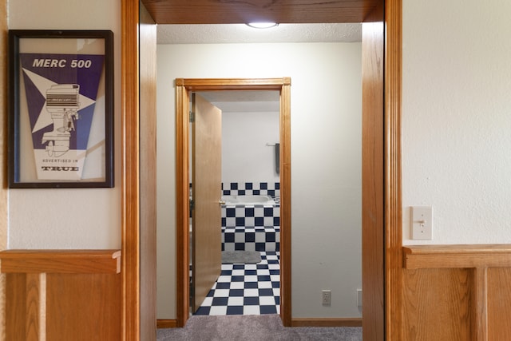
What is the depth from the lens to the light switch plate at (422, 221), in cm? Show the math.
Edge pixels: (421, 206), (421, 240)
Physical span across the line of sight ≈ 11.9 cm
Span in pixels = 240 − 206 = 34 px
Focal length ≈ 300 px
Distance from the camera = focal length × physical span / span in pixels = 300 × 11.9 / 34 = 105.0 cm
